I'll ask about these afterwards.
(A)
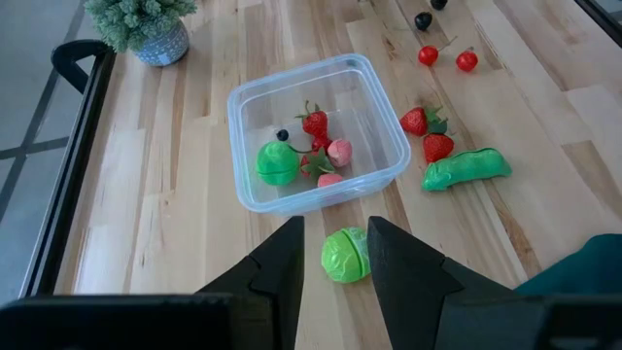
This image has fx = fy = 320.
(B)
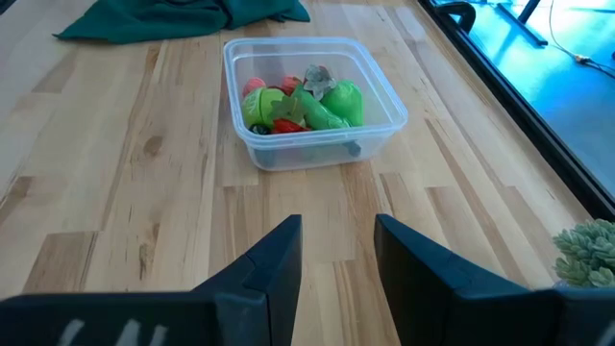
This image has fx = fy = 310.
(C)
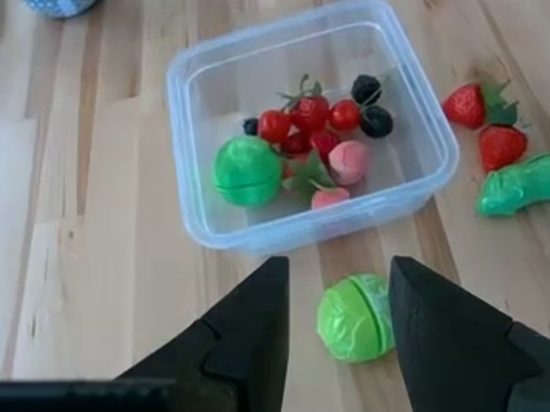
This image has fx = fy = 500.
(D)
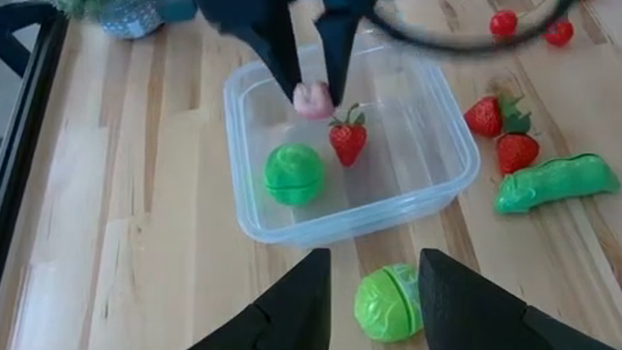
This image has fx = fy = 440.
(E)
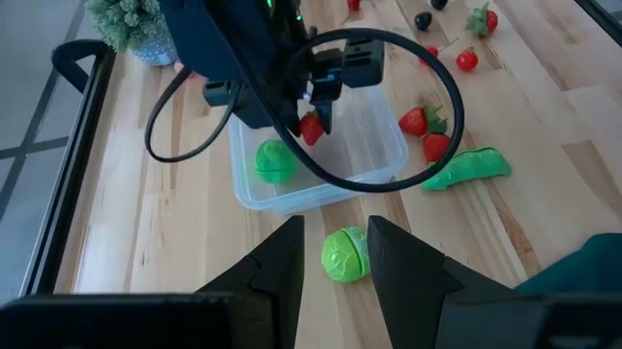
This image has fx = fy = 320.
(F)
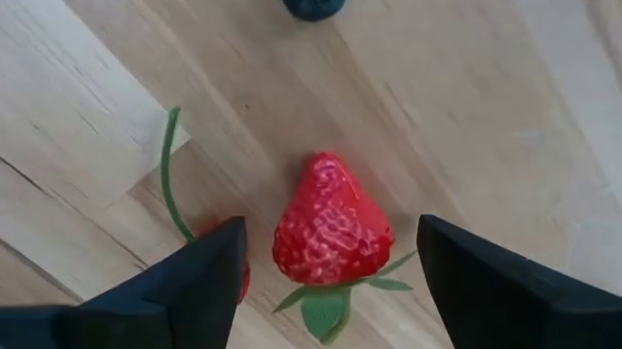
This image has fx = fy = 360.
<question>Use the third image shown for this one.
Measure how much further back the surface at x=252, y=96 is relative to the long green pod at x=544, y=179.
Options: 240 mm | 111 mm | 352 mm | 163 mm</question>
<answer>111 mm</answer>
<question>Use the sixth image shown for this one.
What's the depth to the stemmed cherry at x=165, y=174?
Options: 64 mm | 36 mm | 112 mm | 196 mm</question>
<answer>112 mm</answer>
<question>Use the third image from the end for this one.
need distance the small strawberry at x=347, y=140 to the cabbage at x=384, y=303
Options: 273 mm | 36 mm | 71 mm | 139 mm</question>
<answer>139 mm</answer>
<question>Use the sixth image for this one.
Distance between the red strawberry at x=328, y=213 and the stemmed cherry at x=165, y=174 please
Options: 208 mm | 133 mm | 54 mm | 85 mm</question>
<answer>54 mm</answer>
